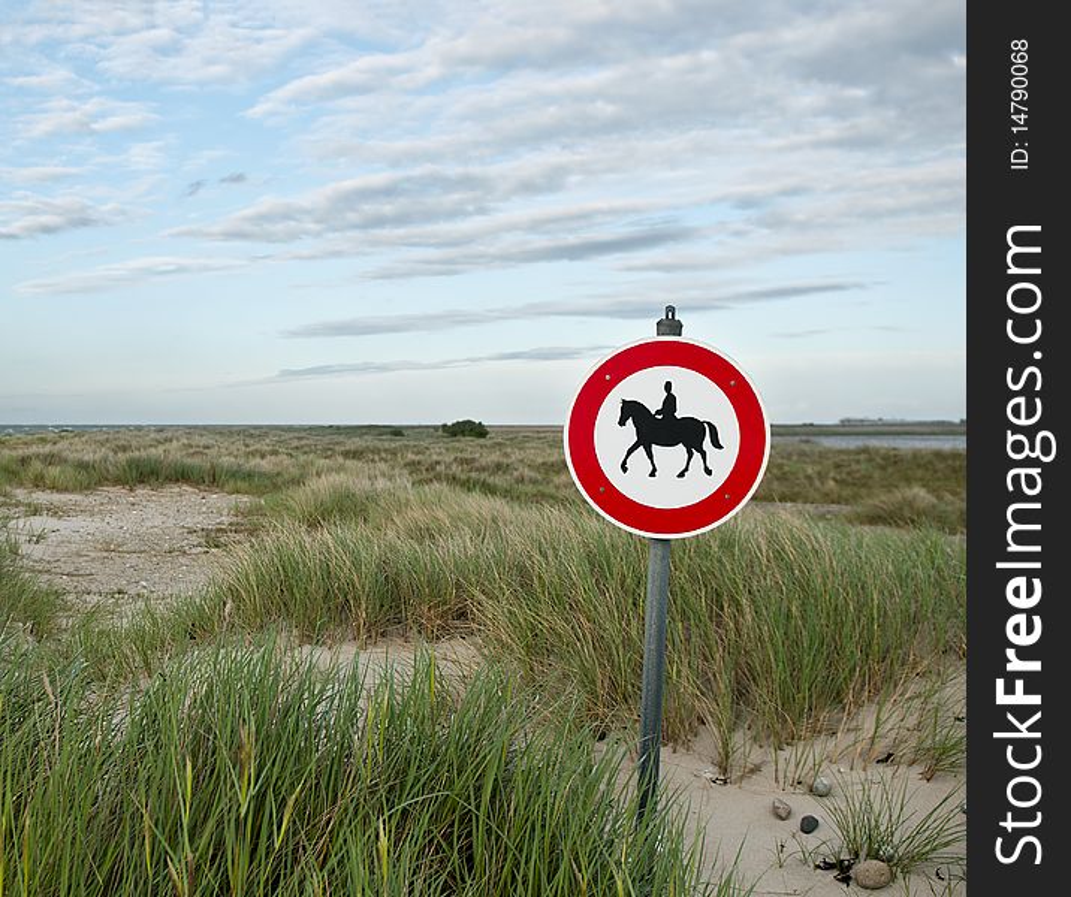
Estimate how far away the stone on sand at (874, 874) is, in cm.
331.2
